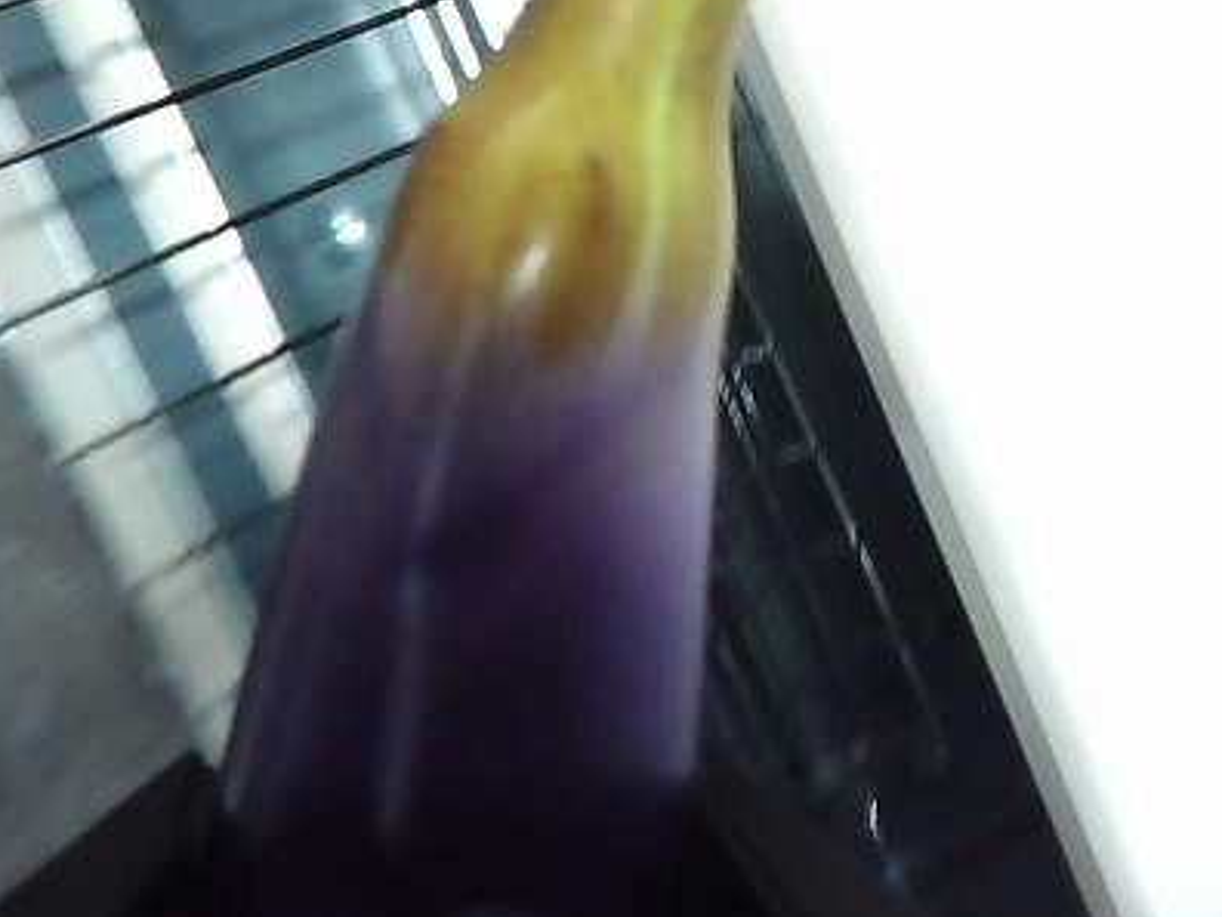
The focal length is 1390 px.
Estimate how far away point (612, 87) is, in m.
0.10
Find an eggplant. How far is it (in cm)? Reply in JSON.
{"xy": [489, 748], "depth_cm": 9.0}
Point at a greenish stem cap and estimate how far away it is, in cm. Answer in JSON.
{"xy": [612, 97], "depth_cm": 9.7}
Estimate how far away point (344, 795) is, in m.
0.09
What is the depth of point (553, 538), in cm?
9.1
